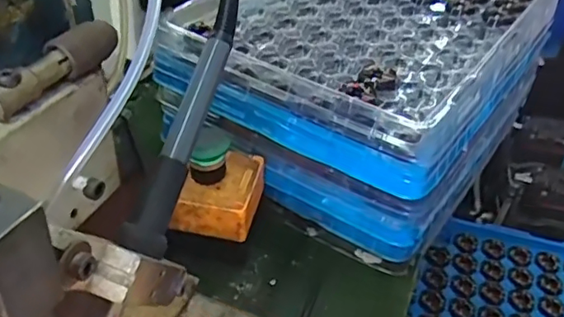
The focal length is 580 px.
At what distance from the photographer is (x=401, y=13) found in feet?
1.912

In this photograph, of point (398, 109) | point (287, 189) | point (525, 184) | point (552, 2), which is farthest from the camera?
point (525, 184)

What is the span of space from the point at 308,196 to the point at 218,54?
0.227 meters

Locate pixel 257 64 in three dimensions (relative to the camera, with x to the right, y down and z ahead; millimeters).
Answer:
(-19, -75, 463)

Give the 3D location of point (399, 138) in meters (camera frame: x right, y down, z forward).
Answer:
(0.086, -0.015, 0.419)

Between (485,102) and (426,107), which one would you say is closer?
(426,107)

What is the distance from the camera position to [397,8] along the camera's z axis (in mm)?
586

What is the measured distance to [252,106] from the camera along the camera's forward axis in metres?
0.473

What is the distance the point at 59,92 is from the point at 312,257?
32.0 cm

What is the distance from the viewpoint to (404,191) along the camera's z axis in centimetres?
42.0

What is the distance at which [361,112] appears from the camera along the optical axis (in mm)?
425

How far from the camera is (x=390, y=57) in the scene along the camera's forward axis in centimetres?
51.1

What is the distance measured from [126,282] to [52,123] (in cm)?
7.1

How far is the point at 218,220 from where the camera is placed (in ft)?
1.468

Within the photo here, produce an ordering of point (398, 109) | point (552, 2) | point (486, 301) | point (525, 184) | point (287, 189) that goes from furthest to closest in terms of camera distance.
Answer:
point (525, 184), point (486, 301), point (552, 2), point (287, 189), point (398, 109)

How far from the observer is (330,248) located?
0.499m

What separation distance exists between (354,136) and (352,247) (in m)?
0.105

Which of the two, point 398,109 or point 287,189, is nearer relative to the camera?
point 398,109

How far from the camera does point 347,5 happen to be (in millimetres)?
593

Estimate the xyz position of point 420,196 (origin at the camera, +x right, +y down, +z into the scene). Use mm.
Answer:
(103, 28, 424)

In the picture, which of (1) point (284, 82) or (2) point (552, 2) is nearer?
(1) point (284, 82)

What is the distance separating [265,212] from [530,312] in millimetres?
427

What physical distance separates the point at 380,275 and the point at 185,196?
0.173 metres
